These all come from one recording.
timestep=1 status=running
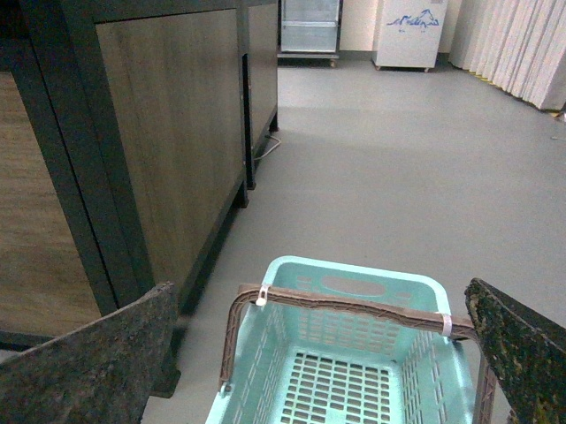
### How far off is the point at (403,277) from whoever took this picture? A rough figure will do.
23 inches

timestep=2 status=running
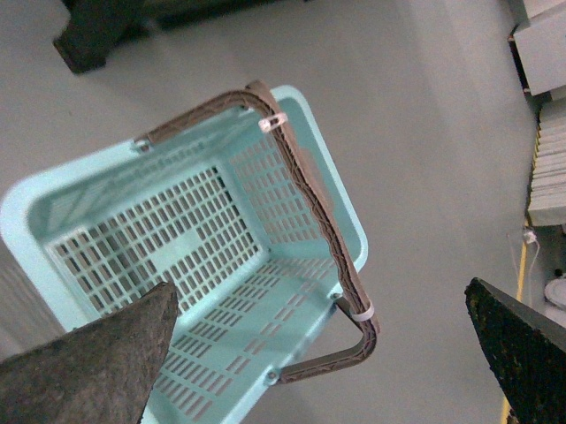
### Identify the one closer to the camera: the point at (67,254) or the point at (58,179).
The point at (58,179)

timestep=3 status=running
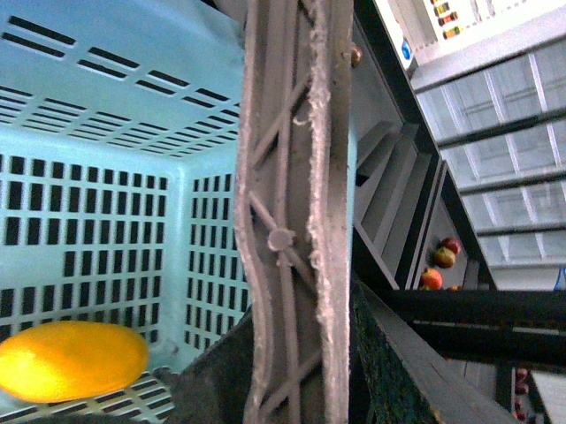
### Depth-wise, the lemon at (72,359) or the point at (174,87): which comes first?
The point at (174,87)

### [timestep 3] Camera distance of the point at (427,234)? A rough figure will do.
40 inches

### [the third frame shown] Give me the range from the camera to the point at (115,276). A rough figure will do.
13 inches

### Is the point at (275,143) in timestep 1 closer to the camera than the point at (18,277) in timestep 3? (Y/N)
N

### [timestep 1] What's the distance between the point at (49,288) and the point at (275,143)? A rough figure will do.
50 inches

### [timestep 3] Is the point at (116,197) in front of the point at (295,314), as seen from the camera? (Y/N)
N

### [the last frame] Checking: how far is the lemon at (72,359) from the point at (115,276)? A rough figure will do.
4 inches

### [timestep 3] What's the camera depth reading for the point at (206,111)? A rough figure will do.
10 inches

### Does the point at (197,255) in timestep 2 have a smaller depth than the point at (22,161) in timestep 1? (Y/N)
N

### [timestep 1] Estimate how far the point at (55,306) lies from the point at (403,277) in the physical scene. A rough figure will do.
21 inches

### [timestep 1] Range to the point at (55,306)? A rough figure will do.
20 inches

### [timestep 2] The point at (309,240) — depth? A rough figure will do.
23 inches

